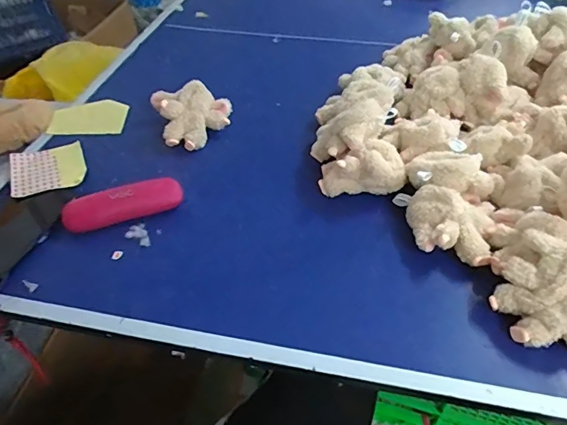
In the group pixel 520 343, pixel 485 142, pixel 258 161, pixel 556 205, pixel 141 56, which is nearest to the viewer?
pixel 520 343

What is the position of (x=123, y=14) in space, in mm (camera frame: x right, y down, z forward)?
(-695, -858, 1935)

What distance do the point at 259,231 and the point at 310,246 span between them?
68mm

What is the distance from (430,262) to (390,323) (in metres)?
0.094

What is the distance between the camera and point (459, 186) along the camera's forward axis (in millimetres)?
561

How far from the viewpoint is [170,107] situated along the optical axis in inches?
27.31

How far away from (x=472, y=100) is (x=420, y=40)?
24.4 centimetres

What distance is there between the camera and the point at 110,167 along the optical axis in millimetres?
662

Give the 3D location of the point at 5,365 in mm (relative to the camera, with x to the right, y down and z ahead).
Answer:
(-412, 227, 661)

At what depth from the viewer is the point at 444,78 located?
698 mm

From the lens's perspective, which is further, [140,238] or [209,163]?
[209,163]

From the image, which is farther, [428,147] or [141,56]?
[141,56]

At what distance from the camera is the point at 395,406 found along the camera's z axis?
0.903 meters

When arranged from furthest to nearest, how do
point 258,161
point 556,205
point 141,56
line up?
1. point 141,56
2. point 258,161
3. point 556,205

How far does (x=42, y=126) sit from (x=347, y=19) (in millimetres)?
745

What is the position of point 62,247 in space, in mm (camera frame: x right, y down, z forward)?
(-276, 44, 558)

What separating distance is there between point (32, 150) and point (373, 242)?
51.6cm

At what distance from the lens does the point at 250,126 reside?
719mm

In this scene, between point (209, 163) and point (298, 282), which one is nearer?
point (298, 282)

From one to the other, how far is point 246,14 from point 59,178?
696 millimetres

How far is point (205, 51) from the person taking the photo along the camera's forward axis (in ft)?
3.090

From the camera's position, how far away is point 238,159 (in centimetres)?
69.3

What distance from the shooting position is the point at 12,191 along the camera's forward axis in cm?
58.1
